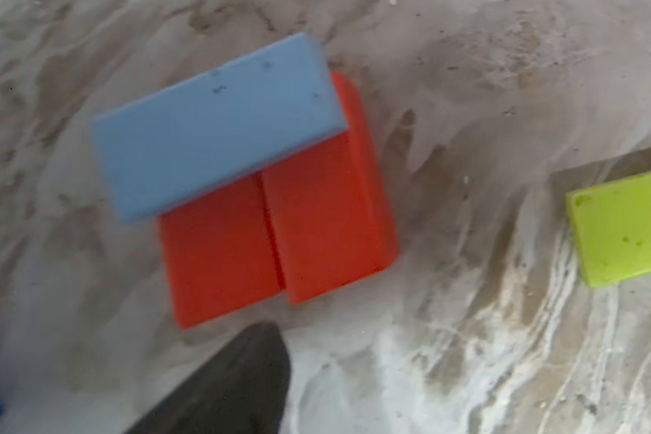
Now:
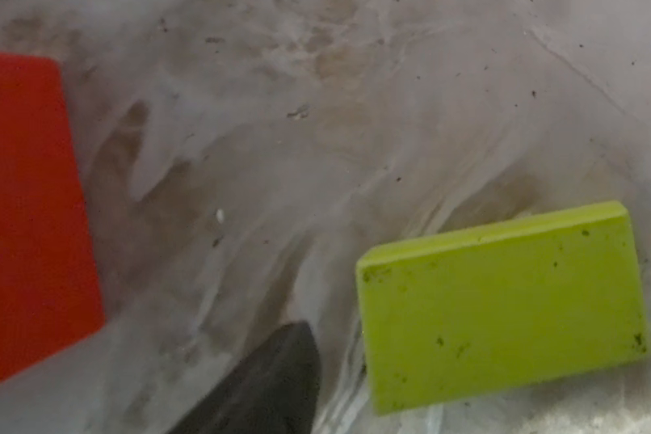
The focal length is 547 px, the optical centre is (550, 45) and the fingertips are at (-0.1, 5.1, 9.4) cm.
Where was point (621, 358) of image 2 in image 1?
out of view
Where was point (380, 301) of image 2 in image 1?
[587, 217]
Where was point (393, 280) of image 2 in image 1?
[594, 204]
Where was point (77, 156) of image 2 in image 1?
[374, 146]
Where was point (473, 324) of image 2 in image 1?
[644, 228]
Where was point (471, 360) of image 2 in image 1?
[645, 250]
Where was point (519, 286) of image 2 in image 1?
out of view
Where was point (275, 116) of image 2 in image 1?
[495, 114]
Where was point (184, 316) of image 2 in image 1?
[449, 246]
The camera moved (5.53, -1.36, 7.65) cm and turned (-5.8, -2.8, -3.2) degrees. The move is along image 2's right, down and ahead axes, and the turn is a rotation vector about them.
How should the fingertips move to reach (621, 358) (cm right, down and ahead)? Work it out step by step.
In image 1: out of view, so can't triangulate
Depth: about 11.8 cm
Right of the camera: about 1.5 cm
Down from the camera: about 6.3 cm
From the fingertips = (right, down, depth) - fingertips = (1.5, 6.3, 11.8) - (-0.1, 5.1, 9.4) = (1.6, 1.2, 2.4) cm
Would the fingertips close on that exact spot? no
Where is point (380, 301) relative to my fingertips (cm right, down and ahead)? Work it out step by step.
In image 1: (587, 217)
Lens distortion: small
Corrected for the turn = (587, 217) rotated by (5.8, 2.8, 3.2) degrees = (605, 161)
Parallax in x = 605 - 380 = 225 px
Pixels from centre = 605 - 550 = 55 px
Depth = (focal length * move right - pixels from centre * move ahead) / parallax = (547 * 5.53 - 55 * 7.65) / 225 = (3024.91 - 420.75) / 225 = 2604.16 / 225 = 11.6 cm
Right of the camera: about -3.6 cm
Down from the camera: about 5.0 cm
From the fingertips = (right, down, depth) - fingertips = (-3.6, 5.0, 11.6) - (-0.1, 5.1, 9.4) = (-3.5, -0.1, 2.2) cm
Would the fingertips close on that exact spot? no
